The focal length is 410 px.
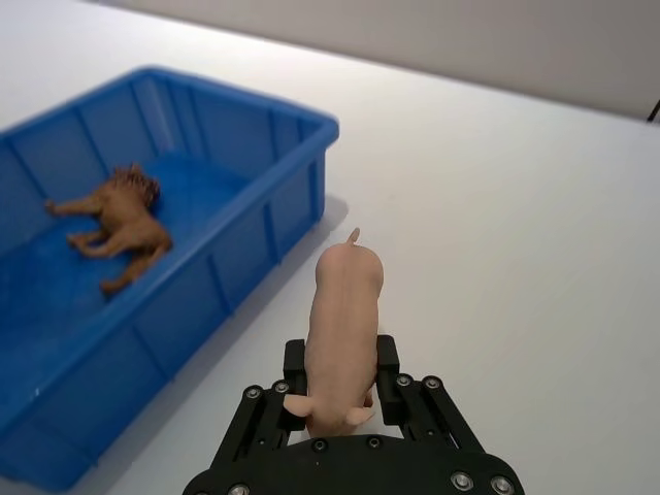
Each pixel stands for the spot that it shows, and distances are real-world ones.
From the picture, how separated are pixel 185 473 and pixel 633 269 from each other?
11.28 inches

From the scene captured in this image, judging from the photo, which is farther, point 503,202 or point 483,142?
point 483,142

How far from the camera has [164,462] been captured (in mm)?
184

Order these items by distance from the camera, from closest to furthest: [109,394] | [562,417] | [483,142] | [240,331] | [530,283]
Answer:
1. [109,394]
2. [562,417]
3. [240,331]
4. [530,283]
5. [483,142]

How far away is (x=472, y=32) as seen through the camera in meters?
0.422

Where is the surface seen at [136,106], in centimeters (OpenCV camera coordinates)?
(-14.8, -11.0, 31.2)

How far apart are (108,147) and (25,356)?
0.159 metres

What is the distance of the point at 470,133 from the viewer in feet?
1.239

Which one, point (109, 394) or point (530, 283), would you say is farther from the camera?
point (530, 283)

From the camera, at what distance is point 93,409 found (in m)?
0.168

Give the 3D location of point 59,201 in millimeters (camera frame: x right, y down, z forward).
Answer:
(-190, -33, 285)

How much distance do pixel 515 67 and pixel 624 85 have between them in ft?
0.330

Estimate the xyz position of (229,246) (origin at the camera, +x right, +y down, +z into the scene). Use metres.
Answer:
(-0.051, -0.001, 0.209)

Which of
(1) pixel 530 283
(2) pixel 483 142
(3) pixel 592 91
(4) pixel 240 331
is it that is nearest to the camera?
(4) pixel 240 331

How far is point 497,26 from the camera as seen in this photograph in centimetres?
40.6

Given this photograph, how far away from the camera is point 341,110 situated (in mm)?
410

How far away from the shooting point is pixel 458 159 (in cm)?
34.9

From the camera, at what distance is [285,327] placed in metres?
0.236

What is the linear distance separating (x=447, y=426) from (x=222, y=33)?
23.26 inches

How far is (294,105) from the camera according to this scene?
0.271 metres

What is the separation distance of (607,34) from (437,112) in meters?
0.161

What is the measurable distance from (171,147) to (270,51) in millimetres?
246

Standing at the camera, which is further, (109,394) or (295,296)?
(295,296)
